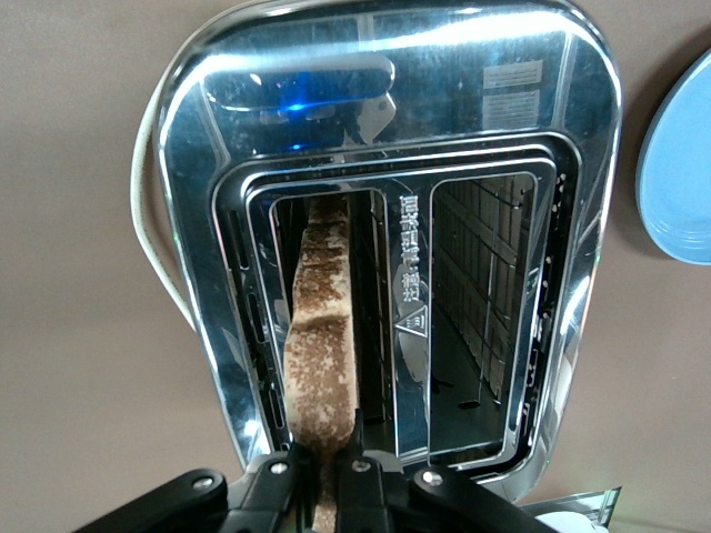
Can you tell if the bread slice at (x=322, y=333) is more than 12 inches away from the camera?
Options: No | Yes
No
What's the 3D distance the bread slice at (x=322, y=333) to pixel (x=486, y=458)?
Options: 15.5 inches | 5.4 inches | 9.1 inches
5.4 inches
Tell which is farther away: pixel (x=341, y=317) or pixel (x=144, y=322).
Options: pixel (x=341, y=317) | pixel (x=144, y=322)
pixel (x=144, y=322)
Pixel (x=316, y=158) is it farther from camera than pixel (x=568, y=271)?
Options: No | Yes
No
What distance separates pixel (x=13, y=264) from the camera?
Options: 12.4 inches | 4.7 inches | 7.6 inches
12.4 inches
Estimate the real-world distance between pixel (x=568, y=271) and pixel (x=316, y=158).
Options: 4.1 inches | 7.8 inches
4.1 inches
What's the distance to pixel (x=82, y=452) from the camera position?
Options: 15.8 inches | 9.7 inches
15.8 inches
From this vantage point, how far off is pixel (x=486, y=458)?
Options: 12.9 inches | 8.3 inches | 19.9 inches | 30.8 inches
8.3 inches
